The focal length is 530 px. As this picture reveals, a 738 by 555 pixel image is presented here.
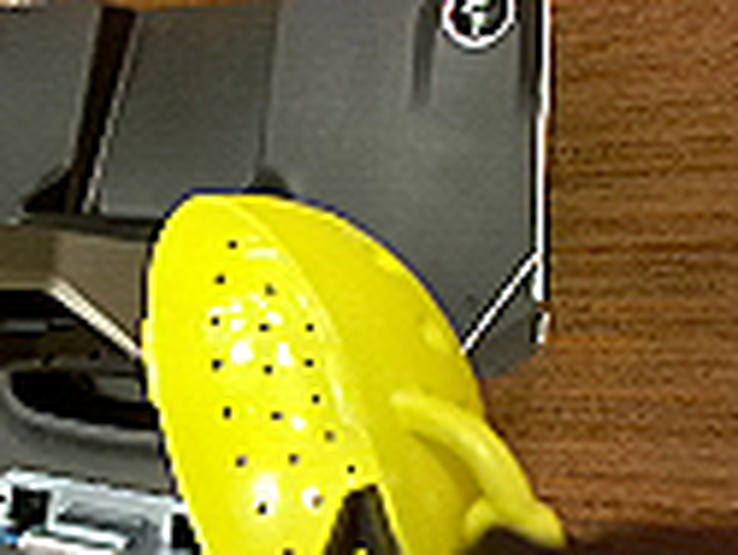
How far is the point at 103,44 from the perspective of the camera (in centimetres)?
52.0

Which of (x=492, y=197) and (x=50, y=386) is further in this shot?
(x=50, y=386)

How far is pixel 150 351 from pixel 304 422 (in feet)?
0.211

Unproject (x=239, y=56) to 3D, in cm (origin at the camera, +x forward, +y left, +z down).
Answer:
(52.1, 12.8, -21.9)

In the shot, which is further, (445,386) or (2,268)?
(2,268)

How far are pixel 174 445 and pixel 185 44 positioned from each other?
46.7 centimetres

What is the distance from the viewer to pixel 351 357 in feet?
0.412

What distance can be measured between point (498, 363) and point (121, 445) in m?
0.320

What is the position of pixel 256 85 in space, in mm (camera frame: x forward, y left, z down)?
(510, 108, -185)

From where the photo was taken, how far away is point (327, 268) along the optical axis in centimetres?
14.3

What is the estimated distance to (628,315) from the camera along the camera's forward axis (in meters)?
0.667

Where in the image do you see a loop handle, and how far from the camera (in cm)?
(487, 445), 12.2 cm

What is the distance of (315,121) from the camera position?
44.6 centimetres

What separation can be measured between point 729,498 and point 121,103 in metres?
0.814

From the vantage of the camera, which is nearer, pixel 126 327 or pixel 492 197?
pixel 126 327

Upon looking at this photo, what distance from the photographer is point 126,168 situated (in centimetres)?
52.3

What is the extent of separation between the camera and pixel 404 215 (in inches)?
16.54

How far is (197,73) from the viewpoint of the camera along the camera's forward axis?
527 mm
